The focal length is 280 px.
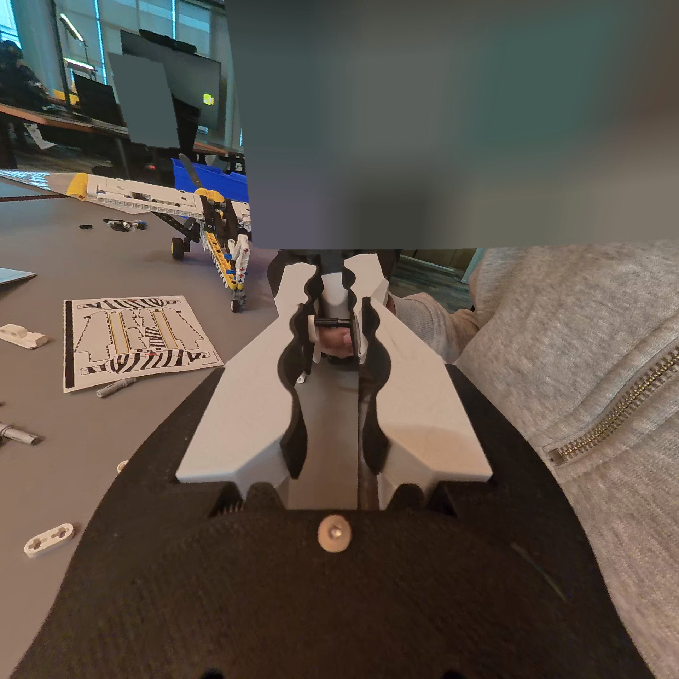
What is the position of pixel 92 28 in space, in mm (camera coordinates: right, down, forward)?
(-4224, -5311, 4865)

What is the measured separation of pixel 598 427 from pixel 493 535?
114 mm

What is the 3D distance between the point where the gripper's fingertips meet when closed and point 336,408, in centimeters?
12.1

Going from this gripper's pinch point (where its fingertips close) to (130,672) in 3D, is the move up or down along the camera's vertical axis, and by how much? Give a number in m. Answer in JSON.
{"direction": "down", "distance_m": 0.057}

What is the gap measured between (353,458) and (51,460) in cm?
17.7

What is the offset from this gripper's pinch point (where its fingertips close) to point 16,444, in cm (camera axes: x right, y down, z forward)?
(-18.1, 7.3, 0.6)

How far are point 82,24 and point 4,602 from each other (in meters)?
8.354

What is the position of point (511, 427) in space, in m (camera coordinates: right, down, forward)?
(0.045, 0.023, 0.074)

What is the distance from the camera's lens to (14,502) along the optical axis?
137 mm

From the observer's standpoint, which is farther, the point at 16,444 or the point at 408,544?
the point at 16,444

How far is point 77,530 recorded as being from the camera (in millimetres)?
135

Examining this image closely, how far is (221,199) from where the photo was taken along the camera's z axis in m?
0.420

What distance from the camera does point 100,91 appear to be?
284.4 centimetres

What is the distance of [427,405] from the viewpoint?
0.265 feet

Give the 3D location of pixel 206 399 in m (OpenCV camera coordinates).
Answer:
(-0.038, 0.017, 0.082)

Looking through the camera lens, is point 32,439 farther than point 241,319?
No

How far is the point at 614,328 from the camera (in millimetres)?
127

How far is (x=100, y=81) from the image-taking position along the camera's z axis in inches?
171.37

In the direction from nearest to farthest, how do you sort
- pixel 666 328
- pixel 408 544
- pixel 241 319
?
pixel 408 544, pixel 666 328, pixel 241 319

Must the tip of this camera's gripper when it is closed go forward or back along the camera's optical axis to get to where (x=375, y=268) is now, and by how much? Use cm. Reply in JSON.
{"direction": "forward", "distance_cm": 3.8}

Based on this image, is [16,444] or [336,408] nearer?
[16,444]

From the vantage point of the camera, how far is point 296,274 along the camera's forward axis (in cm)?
19.8

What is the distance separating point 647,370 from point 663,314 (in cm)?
2.3

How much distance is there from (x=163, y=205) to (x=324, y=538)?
0.400m

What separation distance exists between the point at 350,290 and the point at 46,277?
0.347 m

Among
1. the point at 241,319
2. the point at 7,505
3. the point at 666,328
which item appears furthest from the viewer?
the point at 241,319

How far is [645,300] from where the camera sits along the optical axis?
119 millimetres
